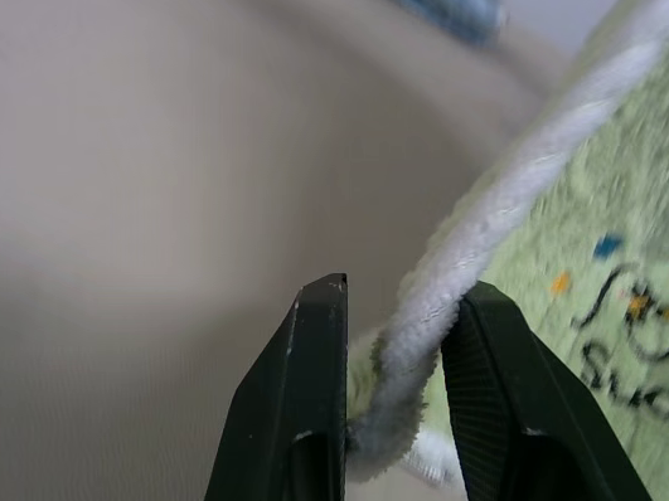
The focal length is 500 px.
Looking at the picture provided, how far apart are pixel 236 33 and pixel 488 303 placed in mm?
214

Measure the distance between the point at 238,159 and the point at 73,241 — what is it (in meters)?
0.07

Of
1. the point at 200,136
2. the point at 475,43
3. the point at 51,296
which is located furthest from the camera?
the point at 475,43

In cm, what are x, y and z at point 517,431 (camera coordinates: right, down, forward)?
(2.2, 2.2, 6.1)

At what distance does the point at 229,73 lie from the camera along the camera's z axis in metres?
0.21

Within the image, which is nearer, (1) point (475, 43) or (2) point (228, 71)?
(2) point (228, 71)

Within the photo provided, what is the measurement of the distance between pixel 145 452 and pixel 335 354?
5.6 cm

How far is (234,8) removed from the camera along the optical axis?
0.865 ft

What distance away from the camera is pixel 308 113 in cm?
21.8

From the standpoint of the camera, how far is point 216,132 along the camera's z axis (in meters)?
0.18

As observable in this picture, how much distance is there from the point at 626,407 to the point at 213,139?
15.6cm

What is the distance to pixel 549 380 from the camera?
67mm

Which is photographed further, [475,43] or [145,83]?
[475,43]

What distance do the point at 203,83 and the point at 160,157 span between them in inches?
2.13

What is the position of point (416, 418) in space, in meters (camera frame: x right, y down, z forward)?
(0.014, 0.029, 0.086)

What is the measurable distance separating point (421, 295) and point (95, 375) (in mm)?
73

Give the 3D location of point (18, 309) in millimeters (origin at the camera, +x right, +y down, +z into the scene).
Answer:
(-69, 13, 108)

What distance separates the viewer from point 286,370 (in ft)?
0.22

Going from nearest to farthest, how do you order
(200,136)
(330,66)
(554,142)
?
(554,142) < (200,136) < (330,66)

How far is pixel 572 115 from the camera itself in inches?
3.23

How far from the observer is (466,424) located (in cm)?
7.5

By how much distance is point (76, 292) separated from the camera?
11.6cm

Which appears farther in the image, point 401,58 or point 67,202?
point 401,58
